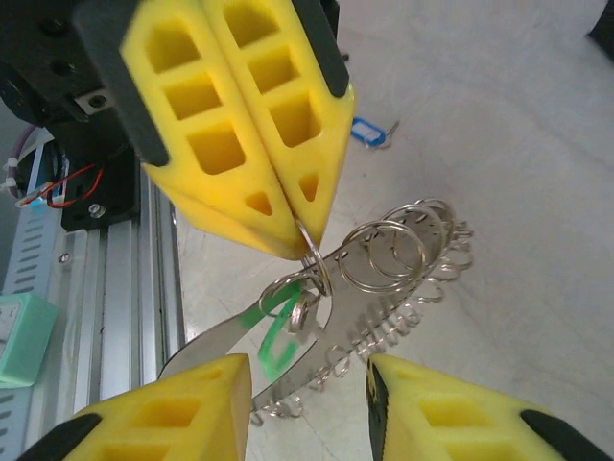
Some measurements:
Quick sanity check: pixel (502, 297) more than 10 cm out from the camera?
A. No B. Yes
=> B
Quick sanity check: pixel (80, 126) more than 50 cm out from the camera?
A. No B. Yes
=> A
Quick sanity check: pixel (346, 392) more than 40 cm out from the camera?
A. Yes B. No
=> B
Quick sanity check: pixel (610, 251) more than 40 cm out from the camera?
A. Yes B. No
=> B
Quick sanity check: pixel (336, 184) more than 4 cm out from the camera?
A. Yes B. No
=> A
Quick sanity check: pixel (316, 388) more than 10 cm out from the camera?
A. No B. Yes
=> B
